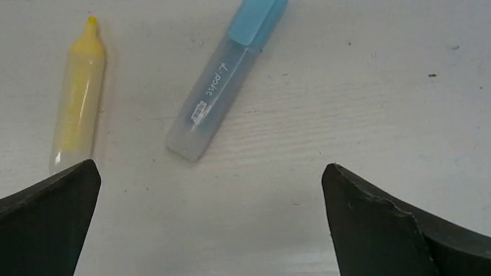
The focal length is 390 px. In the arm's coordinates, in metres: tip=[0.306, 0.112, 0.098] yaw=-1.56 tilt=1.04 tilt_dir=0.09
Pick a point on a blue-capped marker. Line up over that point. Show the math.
Blue-capped marker: at (229, 70)
Spot straight below the gripper: (233, 179)
Offset right in the picture ≈ -0.002 m
Offset up in the picture ≈ 0.063 m
Picture right, in the arm's axes = (cos(yaw), sin(yaw)) = (cos(-1.56), sin(-1.56)) = (0.011, -1.000)
Picture up, in the arm's axes = (-sin(yaw), cos(yaw)) = (1.000, 0.011)
Move = offset right * picture right + offset up * picture up = -0.002 * (0.011, -1.000) + 0.063 * (1.000, 0.011) = (0.063, 0.003) m
New position = tip + move = (0.306, 0.112) + (0.063, 0.003) = (0.369, 0.115) m
Distance to move = sqrt(0.063^2 + 0.003^2) = 0.063 m
Lined up already (within 0.02 m)? 0.063 >= 0.02, so no
